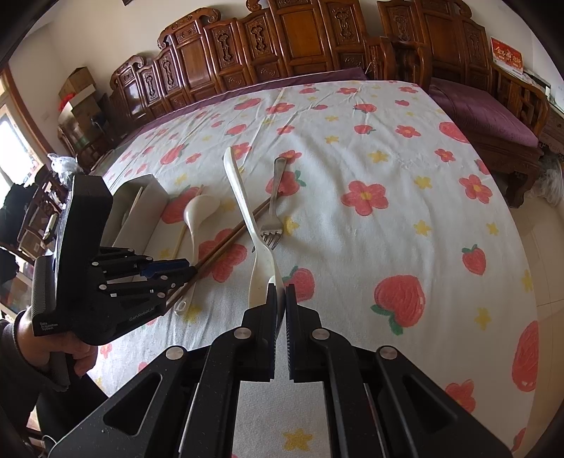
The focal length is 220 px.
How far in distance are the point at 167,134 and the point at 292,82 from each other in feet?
2.19

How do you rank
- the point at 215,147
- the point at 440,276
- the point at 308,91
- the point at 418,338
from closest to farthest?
the point at 418,338, the point at 440,276, the point at 215,147, the point at 308,91

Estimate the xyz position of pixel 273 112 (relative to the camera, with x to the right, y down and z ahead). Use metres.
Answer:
(-0.017, -0.282, 0.432)

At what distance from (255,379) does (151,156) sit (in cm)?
62.8

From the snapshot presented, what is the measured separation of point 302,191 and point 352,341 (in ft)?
0.59

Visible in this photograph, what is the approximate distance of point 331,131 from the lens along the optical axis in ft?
1.08

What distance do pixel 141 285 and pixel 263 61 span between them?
1.31 m

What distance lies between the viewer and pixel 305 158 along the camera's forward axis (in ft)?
0.99

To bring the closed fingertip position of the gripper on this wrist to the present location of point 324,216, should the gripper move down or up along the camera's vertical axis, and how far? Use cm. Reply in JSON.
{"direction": "up", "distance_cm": 6.0}

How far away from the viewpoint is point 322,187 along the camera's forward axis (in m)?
0.26

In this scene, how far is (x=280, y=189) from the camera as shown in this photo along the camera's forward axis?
0.28 m

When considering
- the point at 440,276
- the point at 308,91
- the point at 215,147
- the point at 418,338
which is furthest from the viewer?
the point at 308,91

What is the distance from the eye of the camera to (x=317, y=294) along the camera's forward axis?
0.19 meters

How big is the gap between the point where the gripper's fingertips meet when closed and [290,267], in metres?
0.08

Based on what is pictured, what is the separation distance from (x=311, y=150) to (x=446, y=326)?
0.949 feet

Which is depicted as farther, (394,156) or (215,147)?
(215,147)

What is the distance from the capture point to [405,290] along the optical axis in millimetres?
167

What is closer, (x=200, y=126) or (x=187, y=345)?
(x=187, y=345)

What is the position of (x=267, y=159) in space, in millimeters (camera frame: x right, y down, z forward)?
(-21, -123, 324)

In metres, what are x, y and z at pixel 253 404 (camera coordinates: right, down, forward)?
(-0.023, 0.142, 0.144)

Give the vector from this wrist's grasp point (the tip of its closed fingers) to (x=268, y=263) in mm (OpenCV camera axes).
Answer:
(-9, -20, 15)

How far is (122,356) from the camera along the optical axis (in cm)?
19.2

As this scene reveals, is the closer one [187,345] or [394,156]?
[187,345]

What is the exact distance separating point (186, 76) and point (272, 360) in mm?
1636

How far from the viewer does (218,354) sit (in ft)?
0.22

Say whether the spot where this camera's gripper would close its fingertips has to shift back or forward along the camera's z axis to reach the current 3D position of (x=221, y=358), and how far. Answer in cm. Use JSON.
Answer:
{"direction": "back", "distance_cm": 6.5}

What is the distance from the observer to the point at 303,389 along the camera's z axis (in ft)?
0.47
